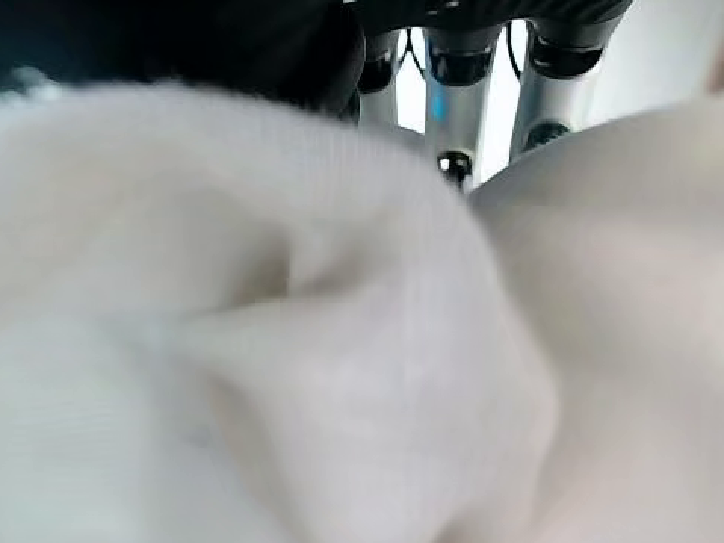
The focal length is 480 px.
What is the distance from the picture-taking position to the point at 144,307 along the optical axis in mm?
49

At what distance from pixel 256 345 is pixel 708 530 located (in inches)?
1.91

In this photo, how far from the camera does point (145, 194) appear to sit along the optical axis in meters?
0.05

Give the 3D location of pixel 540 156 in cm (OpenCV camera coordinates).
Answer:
(3.0, -1.9, 7.9)

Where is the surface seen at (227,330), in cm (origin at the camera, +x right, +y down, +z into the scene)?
(-1.3, 0.6, 4.8)

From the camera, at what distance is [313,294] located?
62 millimetres

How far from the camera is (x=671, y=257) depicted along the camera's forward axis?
7.1 cm

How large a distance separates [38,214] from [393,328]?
36 mm

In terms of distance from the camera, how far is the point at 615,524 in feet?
0.15

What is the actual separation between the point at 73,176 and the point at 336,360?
36 millimetres

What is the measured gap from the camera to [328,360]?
0.06 metres

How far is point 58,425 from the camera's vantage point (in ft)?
0.15

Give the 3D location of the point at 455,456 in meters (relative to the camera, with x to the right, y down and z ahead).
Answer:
(0.010, 0.019, 0.048)

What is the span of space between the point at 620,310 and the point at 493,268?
2.2 cm

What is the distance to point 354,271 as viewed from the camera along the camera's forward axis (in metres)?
0.06

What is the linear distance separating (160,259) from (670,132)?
0.08 meters

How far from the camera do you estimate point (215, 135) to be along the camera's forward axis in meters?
0.05

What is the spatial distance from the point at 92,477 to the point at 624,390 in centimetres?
5.6
